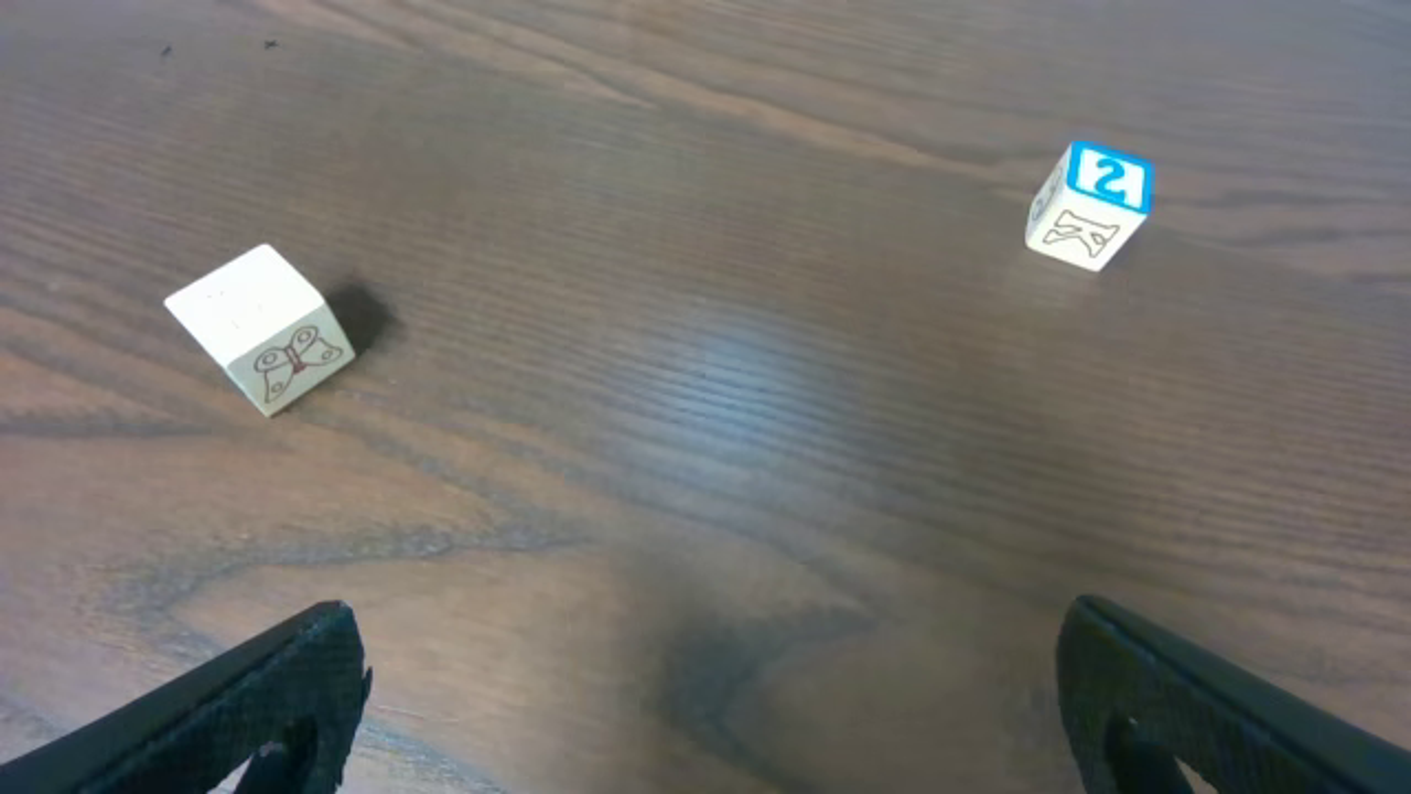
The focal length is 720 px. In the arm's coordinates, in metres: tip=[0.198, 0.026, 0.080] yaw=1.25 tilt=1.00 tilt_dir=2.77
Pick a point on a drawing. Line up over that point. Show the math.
Drawing: at (281, 362)
Spot straight below the gripper: (666, 743)
Error right in the image ≈ -0.111 m
Error up in the image ≈ 0.091 m
Image right, in the arm's axes = (cos(yaw), sin(yaw)) = (cos(1.25), sin(1.25)) = (0.315, 0.949)
Image up, in the arm's axes = (-sin(yaw), cos(yaw)) = (-0.949, 0.315)
Move = error right × image right + error up × image up = -0.111 × (0.315, 0.949) + 0.091 × (-0.949, 0.315) = (-0.121, -0.077) m
Goal = tip + move = (0.198, 0.026) + (-0.121, -0.077) = (0.077, -0.051) m
Length of the move = √((-0.121)² + (-0.077)²) = 0.143 m
Lined up before the move (within 0.02 m)? 0.143 ≥ 0.02, so no
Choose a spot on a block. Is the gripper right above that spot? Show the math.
Block: at (256, 316)
Spot straight below the gripper: (666, 743)
Error right in the image ≈ -0.115 m
Error up in the image ≈ 0.097 m
Image right, in the arm's axes = (cos(yaw), sin(yaw)) = (cos(1.25), sin(1.25)) = (0.315, 0.949)
Image up, in the arm's axes = (-sin(yaw), cos(yaw)) = (-0.949, 0.315)
Move = error right × image right + error up × image up = -0.115 × (0.315, 0.949) + 0.097 × (-0.949, 0.315) = (-0.128, -0.079) m
Goal = tip + move = (0.198, 0.026) + (-0.128, -0.079) = (0.070, -0.053) m
Length of the move = √((-0.128)² + (-0.079)²) = 0.150 m
Lined up (within 0.02 m)? 0.150 ≥ 0.02, so no
